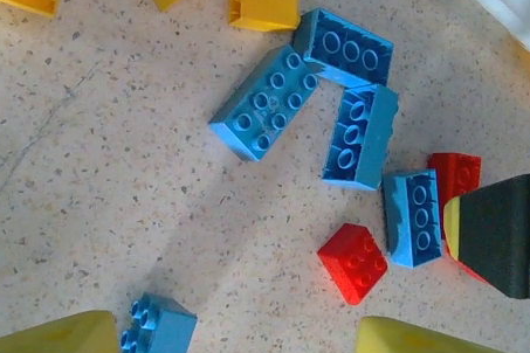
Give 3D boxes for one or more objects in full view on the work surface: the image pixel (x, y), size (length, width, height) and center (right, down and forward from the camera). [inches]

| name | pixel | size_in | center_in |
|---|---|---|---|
| blue toy brick | [261, 109] | [2.6, 1.4, 0.9] | [-0.1, -1.6, 10.3] |
| blue toy brick | [336, 49] | [2.7, 1.5, 1.0] | [1.8, -3.0, 11.4] |
| red toy brick | [352, 258] | [1.7, 1.3, 0.9] | [2.2, 2.2, 12.0] |
| blue toy brick | [363, 130] | [2.6, 0.7, 1.2] | [2.4, -1.0, 11.7] |

